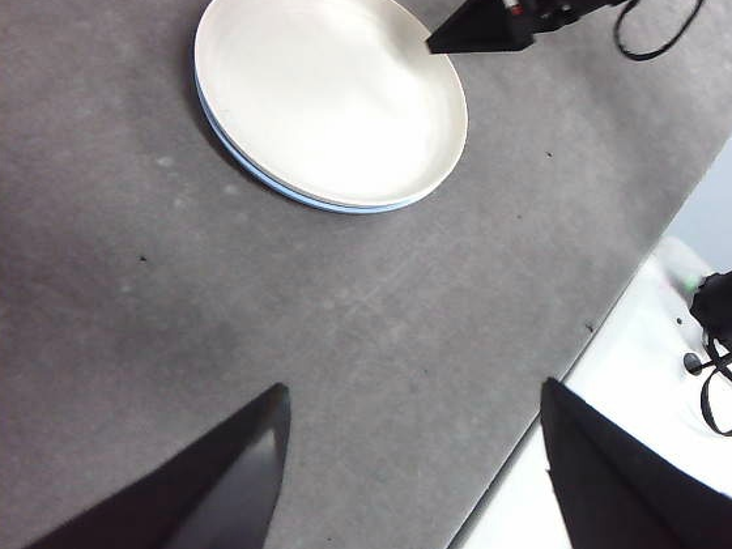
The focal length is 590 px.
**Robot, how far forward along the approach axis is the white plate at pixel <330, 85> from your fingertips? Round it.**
37 centimeters

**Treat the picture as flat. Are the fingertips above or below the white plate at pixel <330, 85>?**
below

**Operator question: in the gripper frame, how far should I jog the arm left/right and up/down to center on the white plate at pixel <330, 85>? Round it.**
left 7 centimeters and up 3 centimeters

